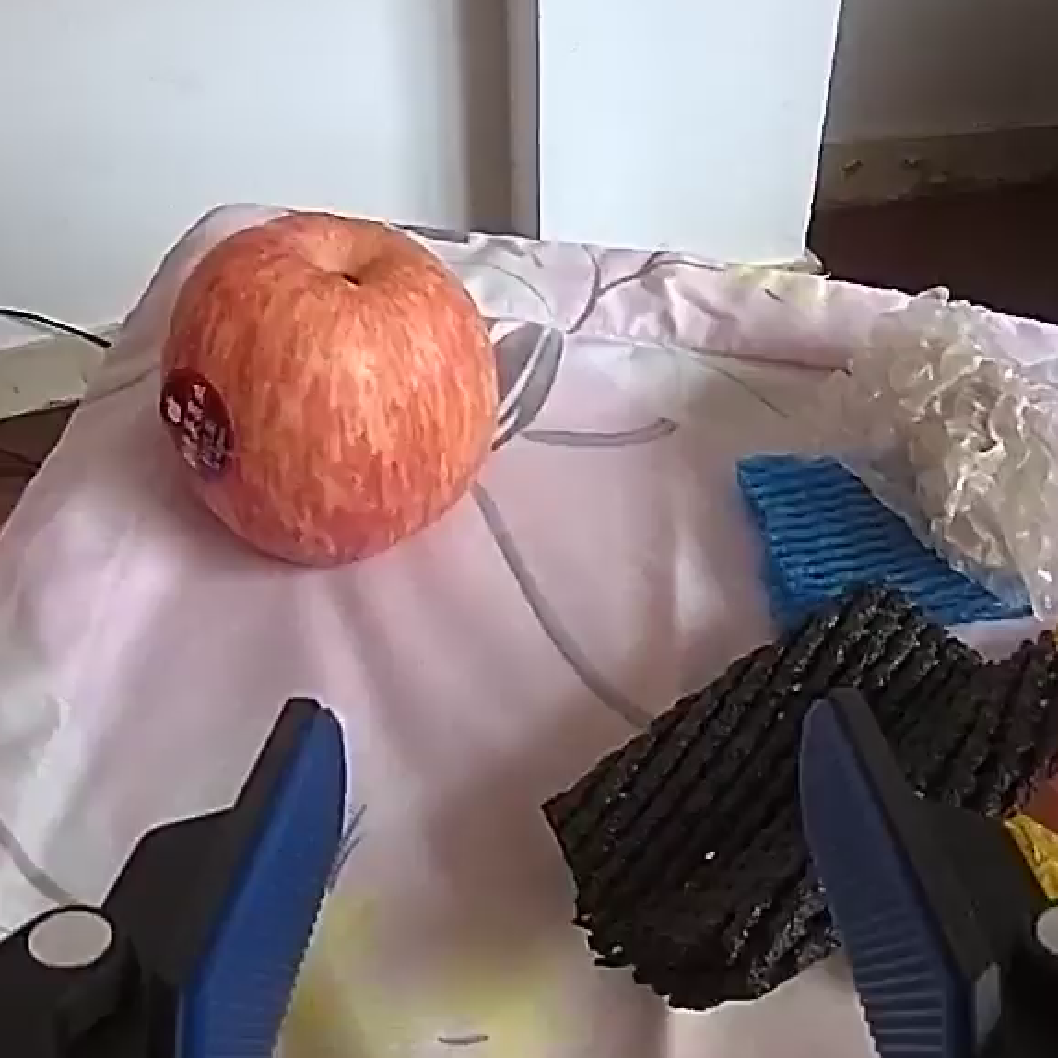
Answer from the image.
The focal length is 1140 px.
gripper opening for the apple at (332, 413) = 8.0 centimetres.
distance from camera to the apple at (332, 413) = 23.8 centimetres.
